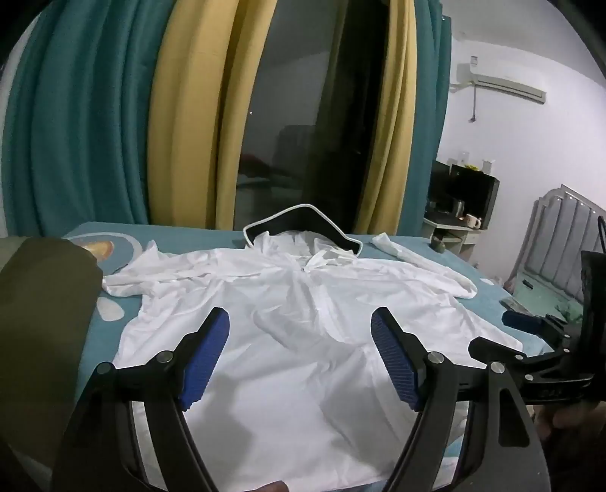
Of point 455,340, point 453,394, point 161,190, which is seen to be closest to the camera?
point 453,394

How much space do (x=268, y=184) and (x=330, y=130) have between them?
19.02 inches

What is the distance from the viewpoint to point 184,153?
535 millimetres

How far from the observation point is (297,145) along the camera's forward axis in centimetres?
114.7

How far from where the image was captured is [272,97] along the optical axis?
953 mm

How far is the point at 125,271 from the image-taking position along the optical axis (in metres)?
0.320

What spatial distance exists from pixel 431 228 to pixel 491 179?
2.635 feet

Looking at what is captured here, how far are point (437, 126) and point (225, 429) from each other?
1.833 meters

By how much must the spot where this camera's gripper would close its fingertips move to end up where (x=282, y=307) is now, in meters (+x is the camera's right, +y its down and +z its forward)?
(-0.027, 0.056, 0.218)

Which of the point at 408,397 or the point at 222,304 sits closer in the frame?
the point at 408,397

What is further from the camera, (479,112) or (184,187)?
(479,112)

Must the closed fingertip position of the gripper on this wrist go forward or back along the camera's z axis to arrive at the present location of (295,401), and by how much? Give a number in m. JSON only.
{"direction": "forward", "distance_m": 0.071}

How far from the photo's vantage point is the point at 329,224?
1.817 feet

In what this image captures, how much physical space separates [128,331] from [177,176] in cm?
46.1

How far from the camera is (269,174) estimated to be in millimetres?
1140

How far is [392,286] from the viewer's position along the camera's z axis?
1.447 ft

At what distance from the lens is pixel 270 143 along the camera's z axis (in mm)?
1066

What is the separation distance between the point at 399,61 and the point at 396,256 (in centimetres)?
92.8

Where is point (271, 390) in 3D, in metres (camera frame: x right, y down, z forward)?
(-0.030, 0.149, 0.211)

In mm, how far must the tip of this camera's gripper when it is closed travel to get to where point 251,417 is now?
143

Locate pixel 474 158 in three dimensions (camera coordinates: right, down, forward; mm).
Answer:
(1493, -763, 1503)

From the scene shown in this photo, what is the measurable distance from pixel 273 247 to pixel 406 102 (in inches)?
34.84

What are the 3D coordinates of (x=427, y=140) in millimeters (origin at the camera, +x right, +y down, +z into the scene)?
(684, -571, 1037)

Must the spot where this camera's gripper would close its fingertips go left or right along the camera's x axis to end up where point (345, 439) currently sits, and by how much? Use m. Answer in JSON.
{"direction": "right", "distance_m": 0.043}

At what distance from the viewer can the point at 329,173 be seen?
128.4cm

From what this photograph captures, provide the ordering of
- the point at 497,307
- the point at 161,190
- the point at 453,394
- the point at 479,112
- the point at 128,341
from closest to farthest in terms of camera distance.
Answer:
the point at 453,394, the point at 128,341, the point at 497,307, the point at 161,190, the point at 479,112

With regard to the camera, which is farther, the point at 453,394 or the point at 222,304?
the point at 222,304
